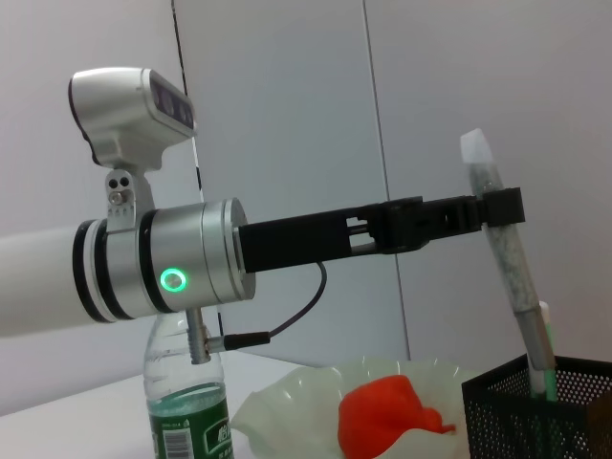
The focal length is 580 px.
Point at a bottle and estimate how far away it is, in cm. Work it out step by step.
Pixel: (185, 392)
Edge pixels: (145, 393), (223, 383)
Span in the image = √((223 - 145)² + (393 - 383)²) = 79 px
Real span ≈ 5.7 cm
Depth = focal length · real span / span in the image = 580 · 5.7 / 79 = 41.8 cm
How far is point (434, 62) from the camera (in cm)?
57.9
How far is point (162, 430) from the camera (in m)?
0.427
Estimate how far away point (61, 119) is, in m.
0.835
